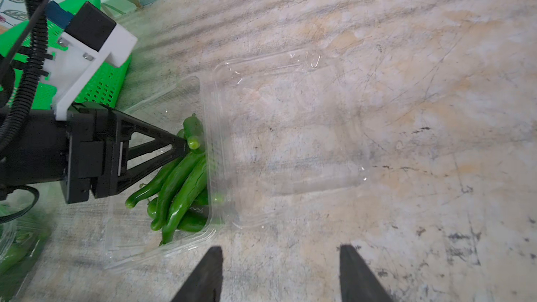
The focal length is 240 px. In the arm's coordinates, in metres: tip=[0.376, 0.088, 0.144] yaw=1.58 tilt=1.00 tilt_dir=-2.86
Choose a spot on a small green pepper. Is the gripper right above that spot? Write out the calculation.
Small green pepper: at (195, 184)
Going straight down, the gripper lands at: (340, 263)
Error right in the image ≈ -0.132 m
Error up in the image ≈ 0.063 m
Image right, in the arm's axes = (cos(yaw), sin(yaw)) = (cos(1.58), sin(1.58)) = (-0.009, 1.000)
Image up, in the arm's axes = (-sin(yaw), cos(yaw)) = (-1.000, -0.009)
Move = error right × image right + error up × image up = -0.132 × (-0.009, 1.000) + 0.063 × (-1.000, -0.009) = (-0.062, -0.133) m
Target = tip + move = (0.376, 0.088) + (-0.062, -0.133) = (0.314, -0.045) m
Distance to move = √((-0.062)² + (-0.133)²) = 0.147 m
Lined up (within 0.02 m)? 0.147 ≥ 0.02, so no
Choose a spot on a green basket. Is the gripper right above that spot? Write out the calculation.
Green basket: at (100, 91)
Going straight down, the gripper lands at: (340, 263)
Error right in the image ≈ -0.339 m
Error up in the image ≈ 0.216 m
Image right, in the arm's axes = (cos(yaw), sin(yaw)) = (cos(1.58), sin(1.58)) = (-0.009, 1.000)
Image up, in the arm's axes = (-sin(yaw), cos(yaw)) = (-1.000, -0.009)
Move = error right × image right + error up × image up = -0.339 × (-0.009, 1.000) + 0.216 × (-1.000, -0.009) = (-0.213, -0.341) m
Target = tip + move = (0.376, 0.088) + (-0.213, -0.341) = (0.163, -0.253) m
Distance to move = √((-0.213)² + (-0.341)²) = 0.402 m
Lined up (within 0.02 m)? 0.402 ≥ 0.02, so no
